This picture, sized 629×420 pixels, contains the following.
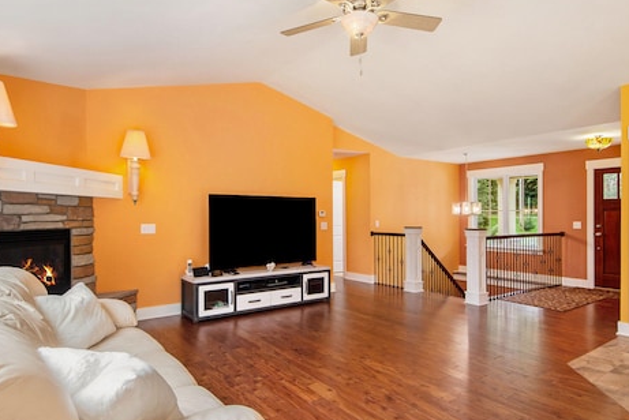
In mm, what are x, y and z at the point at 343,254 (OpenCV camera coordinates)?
(576, 885, 8092)

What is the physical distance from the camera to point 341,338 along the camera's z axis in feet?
13.4

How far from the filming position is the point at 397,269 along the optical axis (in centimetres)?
740

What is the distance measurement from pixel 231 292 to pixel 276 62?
2802mm

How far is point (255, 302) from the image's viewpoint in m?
5.10

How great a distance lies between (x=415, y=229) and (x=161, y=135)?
393 cm

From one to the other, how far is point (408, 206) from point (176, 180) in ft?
15.6

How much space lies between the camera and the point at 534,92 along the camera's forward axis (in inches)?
179

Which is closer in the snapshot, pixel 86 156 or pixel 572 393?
pixel 572 393

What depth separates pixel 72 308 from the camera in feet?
8.05

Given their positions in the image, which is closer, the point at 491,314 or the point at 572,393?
the point at 572,393

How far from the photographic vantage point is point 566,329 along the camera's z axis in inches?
172

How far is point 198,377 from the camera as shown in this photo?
124 inches

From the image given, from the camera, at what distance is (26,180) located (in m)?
3.53

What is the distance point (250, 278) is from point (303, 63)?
2.77m

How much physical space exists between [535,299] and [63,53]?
644 centimetres

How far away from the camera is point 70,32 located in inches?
118

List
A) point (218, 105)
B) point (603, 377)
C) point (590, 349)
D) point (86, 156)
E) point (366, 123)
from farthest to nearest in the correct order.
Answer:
point (366, 123)
point (218, 105)
point (86, 156)
point (590, 349)
point (603, 377)

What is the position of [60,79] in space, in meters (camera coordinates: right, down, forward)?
(-2.56, -1.32, 4.11)

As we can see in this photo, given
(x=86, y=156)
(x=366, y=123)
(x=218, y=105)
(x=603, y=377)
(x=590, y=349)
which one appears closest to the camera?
(x=603, y=377)

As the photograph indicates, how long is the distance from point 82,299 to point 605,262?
7718 mm

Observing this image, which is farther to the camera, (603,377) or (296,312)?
(296,312)

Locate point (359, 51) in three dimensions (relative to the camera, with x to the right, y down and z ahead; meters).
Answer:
(0.34, -1.21, 3.08)
